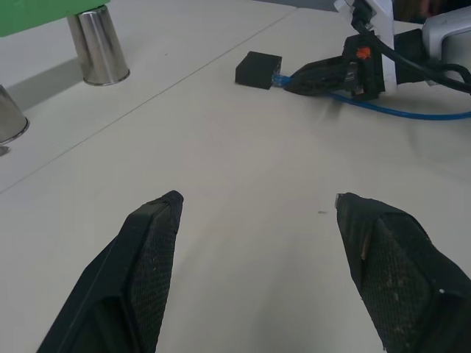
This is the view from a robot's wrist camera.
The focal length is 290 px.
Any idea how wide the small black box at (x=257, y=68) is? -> 2.0 inches.
